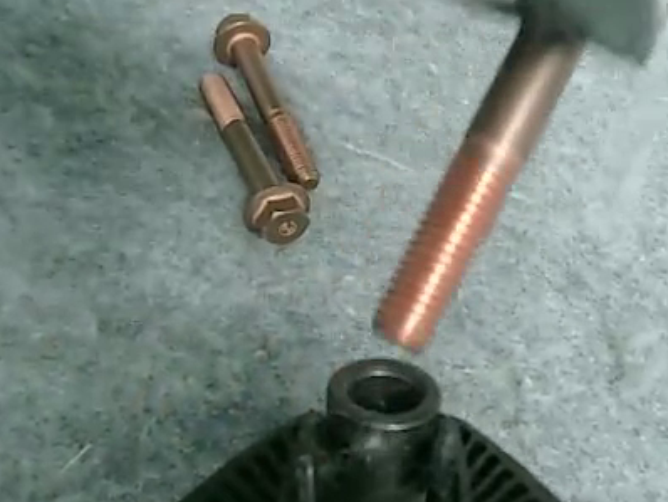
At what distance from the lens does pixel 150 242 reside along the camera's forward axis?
0.223m

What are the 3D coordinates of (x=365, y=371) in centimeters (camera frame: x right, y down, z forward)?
(0.5, 2.1, 12.8)

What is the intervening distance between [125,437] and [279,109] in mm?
124

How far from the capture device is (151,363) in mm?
198

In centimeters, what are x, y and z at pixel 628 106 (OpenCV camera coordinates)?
(13.4, -6.6, 33.6)

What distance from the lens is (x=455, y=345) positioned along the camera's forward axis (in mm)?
225

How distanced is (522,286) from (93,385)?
0.135 m

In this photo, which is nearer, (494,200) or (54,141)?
(494,200)

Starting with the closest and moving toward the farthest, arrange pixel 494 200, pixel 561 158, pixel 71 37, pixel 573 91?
pixel 494 200 < pixel 71 37 < pixel 561 158 < pixel 573 91

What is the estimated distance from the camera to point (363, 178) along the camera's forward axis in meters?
0.262

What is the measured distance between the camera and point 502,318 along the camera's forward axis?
236 millimetres

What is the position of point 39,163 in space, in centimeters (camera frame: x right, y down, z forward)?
(-8.4, -2.5, 23.2)

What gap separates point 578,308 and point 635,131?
117mm

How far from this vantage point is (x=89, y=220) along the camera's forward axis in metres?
0.223

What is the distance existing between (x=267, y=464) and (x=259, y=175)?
13.4cm

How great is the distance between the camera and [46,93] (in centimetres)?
25.1

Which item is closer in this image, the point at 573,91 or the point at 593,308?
the point at 593,308

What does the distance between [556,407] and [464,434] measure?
0.107m

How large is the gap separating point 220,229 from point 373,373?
11.4 cm

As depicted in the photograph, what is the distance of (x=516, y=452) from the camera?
20.5cm

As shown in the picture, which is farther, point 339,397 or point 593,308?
point 593,308

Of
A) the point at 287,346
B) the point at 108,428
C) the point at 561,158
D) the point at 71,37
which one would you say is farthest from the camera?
the point at 561,158

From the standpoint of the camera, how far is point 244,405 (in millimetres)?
196
